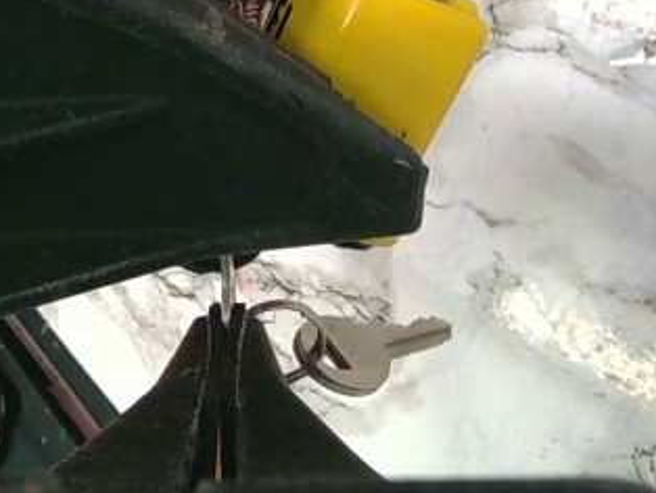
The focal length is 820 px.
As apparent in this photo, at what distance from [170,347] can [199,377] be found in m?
0.226

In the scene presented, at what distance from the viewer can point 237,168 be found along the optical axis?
3.81 inches

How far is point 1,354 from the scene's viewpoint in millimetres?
436

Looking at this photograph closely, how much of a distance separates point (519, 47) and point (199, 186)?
154 mm

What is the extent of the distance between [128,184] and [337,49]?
0.031 m

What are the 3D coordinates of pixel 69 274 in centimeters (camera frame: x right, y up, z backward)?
(-3.2, -0.4, -10.1)

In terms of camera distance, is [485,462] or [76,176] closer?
[76,176]

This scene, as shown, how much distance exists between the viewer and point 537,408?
222 millimetres

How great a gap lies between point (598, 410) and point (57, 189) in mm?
159

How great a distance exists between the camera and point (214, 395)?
10.5cm

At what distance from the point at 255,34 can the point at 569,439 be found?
162 mm

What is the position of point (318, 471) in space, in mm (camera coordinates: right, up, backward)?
(-1, -22, -82)

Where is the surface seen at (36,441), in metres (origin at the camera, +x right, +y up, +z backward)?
(-0.148, -0.099, -0.407)

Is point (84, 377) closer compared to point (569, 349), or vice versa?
point (569, 349)

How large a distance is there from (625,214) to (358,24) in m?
0.128

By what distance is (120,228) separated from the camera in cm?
10.3

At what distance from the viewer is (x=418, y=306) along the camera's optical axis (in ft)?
0.816

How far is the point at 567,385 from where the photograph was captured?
217mm

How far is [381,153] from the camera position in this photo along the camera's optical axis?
0.097 m

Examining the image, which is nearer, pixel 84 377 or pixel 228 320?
pixel 228 320

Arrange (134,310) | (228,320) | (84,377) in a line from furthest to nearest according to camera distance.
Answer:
(84,377)
(134,310)
(228,320)

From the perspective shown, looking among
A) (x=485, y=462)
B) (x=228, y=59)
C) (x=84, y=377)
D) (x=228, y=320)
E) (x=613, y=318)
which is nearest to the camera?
(x=228, y=59)

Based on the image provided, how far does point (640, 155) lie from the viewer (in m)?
0.206
